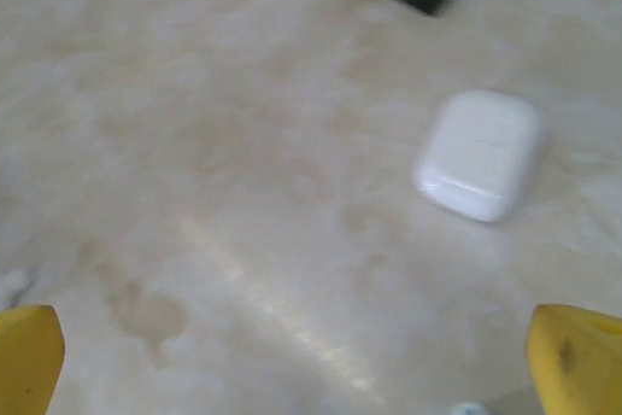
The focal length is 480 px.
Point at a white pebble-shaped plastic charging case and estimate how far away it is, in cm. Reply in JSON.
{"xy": [475, 167], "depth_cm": 20.1}
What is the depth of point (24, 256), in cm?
25.7
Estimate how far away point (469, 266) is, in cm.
20.6
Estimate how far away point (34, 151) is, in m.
0.285
